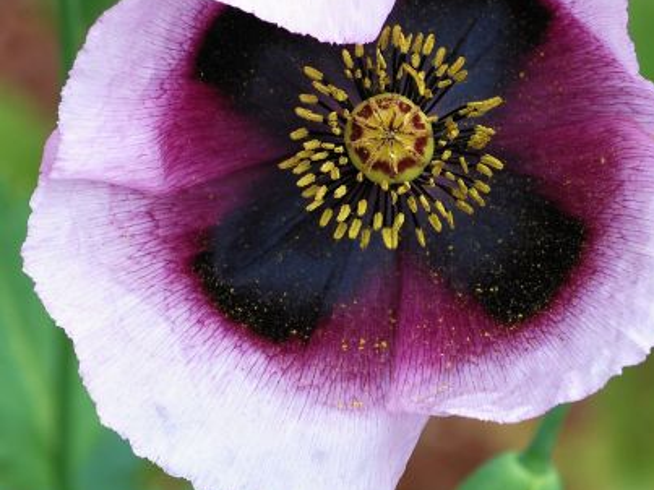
(1) I'd like to know the width of the yellow stigma disc.
Solution: 13 mm
